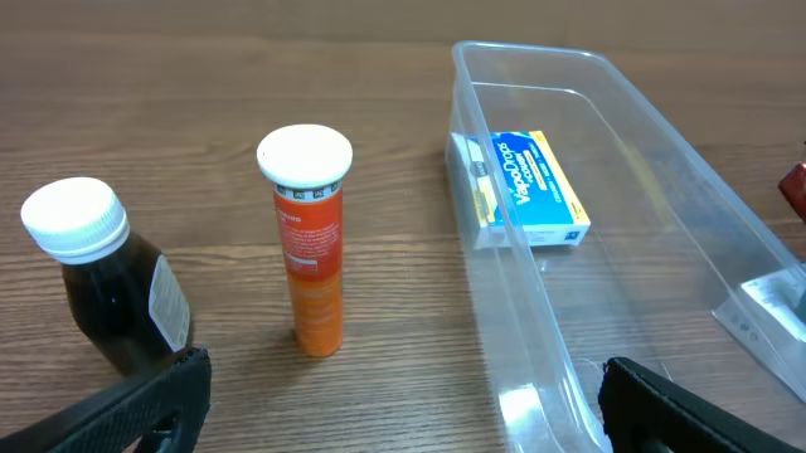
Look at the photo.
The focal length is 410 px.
Please estimate how far the white cap at 71,213 lies ahead of the gripper tips along its pointing axis. Measure in cm. Answer in a sentence. -> The white cap at 71,213 lies ahead of the gripper tips, along the gripper axis, by 6.5 centimetres.
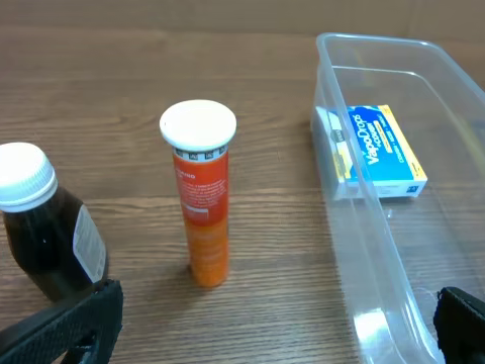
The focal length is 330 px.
Please estimate how far the white cap at 12,171 lies ahead of the gripper tips along its pointing axis. Measure in cm. Answer in a sentence. -> The white cap at 12,171 lies ahead of the gripper tips, along the gripper axis, by 6.5 centimetres.
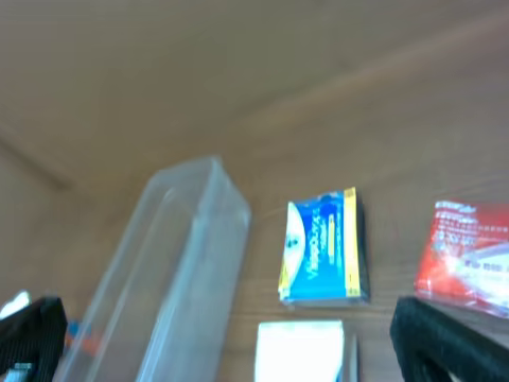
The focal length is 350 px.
Please estimate how far the red box at 479,254 lies ahead of the gripper tips along its pointing axis. Measure in cm. Answer in a sentence. -> The red box at 479,254 lies ahead of the gripper tips, along the gripper axis, by 14.5 centimetres.
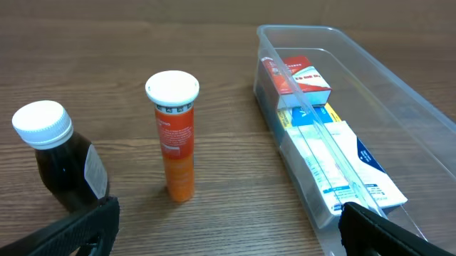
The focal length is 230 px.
Please estimate how far the white cap at 41,120 lies ahead of the gripper tips along its pointing axis. Measure in cm. Answer in a sentence. -> The white cap at 41,120 lies ahead of the gripper tips, along the gripper axis, by 6.5 centimetres.
